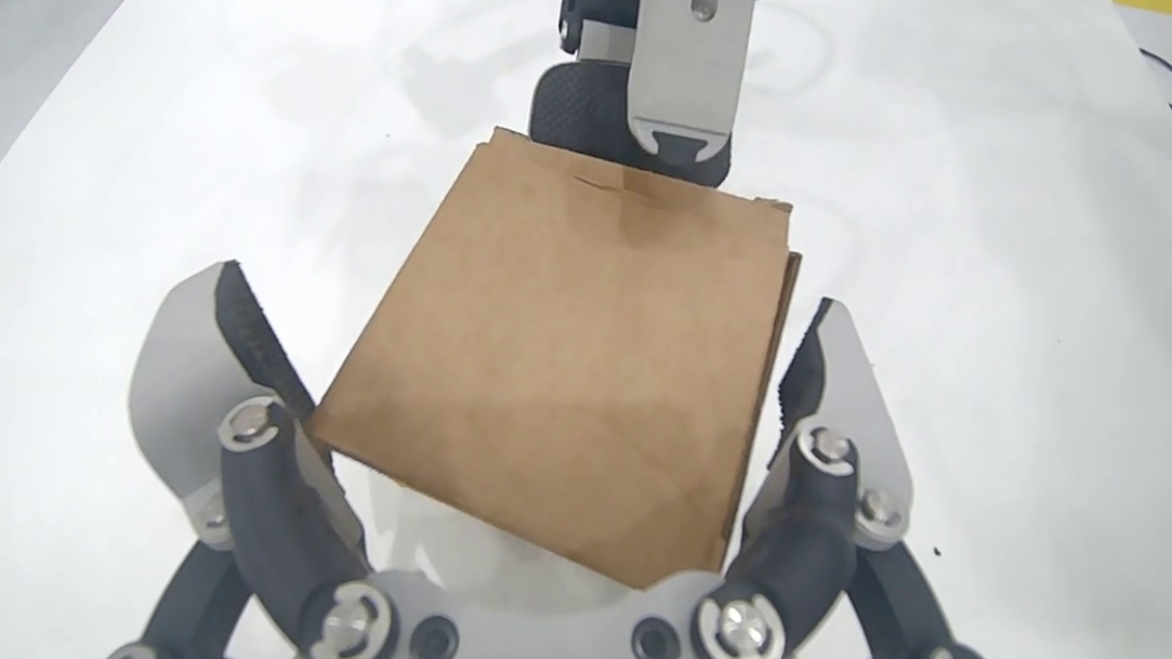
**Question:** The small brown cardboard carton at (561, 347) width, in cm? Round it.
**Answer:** roughly 8 cm

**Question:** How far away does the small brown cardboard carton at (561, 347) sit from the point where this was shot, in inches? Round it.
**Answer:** Looks like 4 in.

